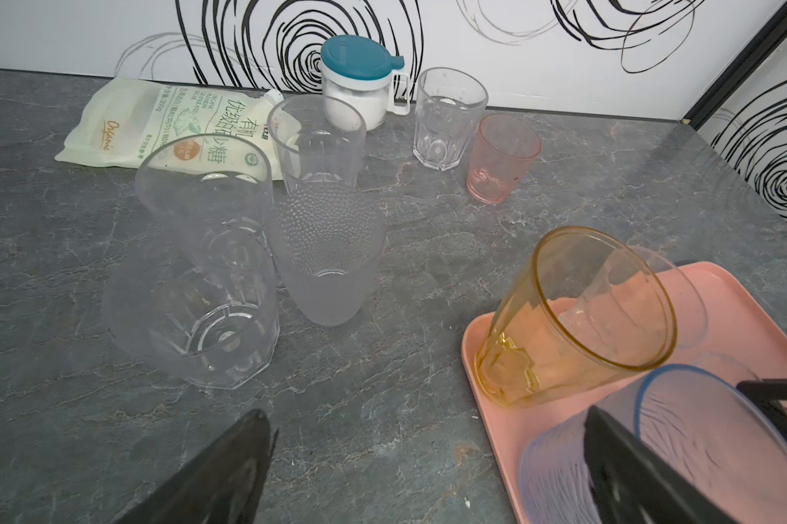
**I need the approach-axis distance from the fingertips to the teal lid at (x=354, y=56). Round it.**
The fingertips would draw even with the teal lid at (x=354, y=56) after a forward move of 37cm.

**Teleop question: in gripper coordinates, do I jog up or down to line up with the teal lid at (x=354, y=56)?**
In gripper coordinates, the vertical direction toward the teal lid at (x=354, y=56) is up.

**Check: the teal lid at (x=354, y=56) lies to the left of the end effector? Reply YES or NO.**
YES

